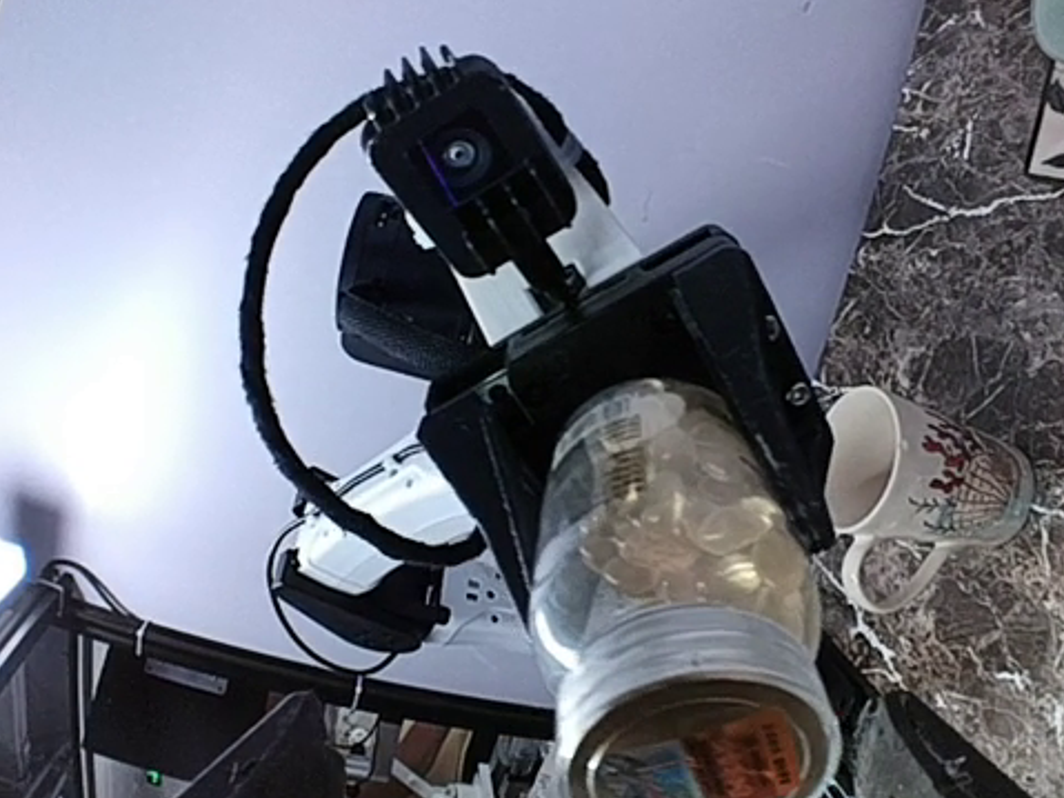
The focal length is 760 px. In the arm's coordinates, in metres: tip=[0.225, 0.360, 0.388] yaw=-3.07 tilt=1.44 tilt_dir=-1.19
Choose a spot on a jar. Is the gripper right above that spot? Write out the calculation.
Jar: at (674, 605)
Going straight down, the gripper lands at: (599, 738)
Gap right in the picture ≈ 0.009 m
Gap up in the picture ≈ 0.018 m
Picture right, in the arm's axes = (cos(yaw), sin(yaw)) = (cos(-3.07), sin(-3.07)) = (-0.997, -0.072)
Picture up, in the arm's axes = (-sin(yaw), cos(yaw)) = (0.072, -0.997)
Move = gap right × picture right + gap up × picture up = 0.009 × (-0.997, -0.072) + 0.018 × (0.072, -0.997) = (-0.008, -0.019) m
Target = tip + move = (0.225, 0.360) + (-0.008, -0.019) = (0.217, 0.341) m
Distance to move = √((-0.008)² + (-0.019)²) = 0.021 m
Lined up (within 0.02 m)? 0.021 ≥ 0.02, so no
